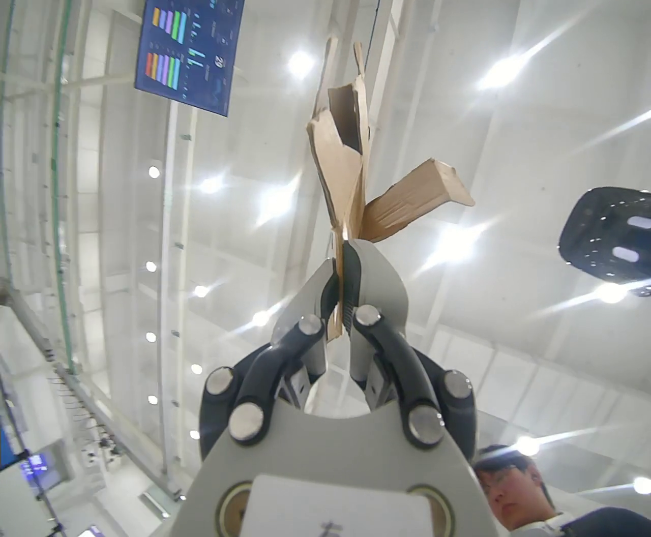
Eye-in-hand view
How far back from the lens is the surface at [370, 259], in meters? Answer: The surface at [370, 259] sits about 0.105 m away.
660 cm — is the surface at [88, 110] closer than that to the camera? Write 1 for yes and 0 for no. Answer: 1
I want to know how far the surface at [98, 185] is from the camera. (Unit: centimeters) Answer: Maybe 437.5 cm.
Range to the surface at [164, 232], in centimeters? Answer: The depth is 428.8 cm.
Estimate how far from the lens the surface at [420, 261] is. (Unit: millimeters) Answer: Depth: 4283 mm.
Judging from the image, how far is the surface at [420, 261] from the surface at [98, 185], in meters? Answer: Estimated: 6.216 m.
